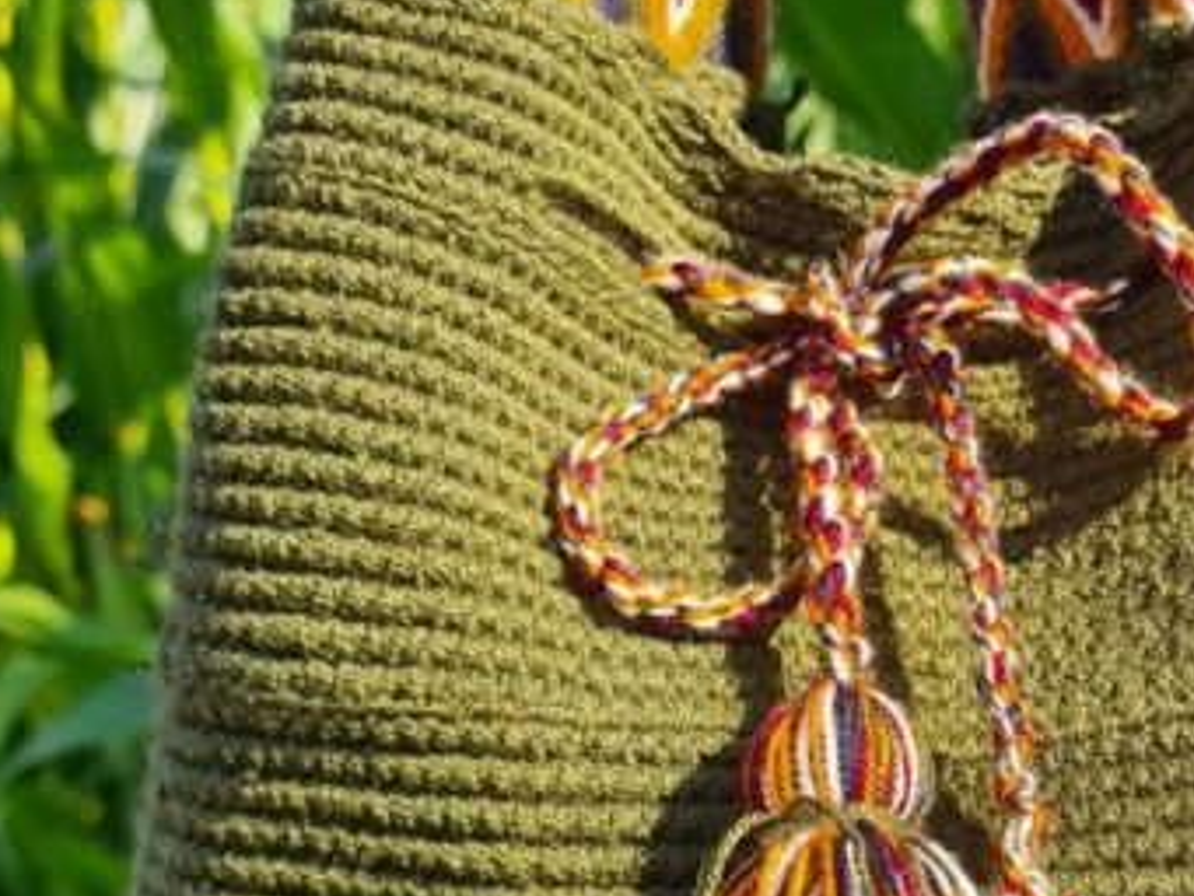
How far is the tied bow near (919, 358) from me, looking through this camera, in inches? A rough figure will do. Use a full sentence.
The z-distance from the camera to the tied bow near (919, 358) is 20 inches.
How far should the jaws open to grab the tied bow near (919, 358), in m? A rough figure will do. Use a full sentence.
Measured across, the tied bow near (919, 358) comes to 0.10 meters.
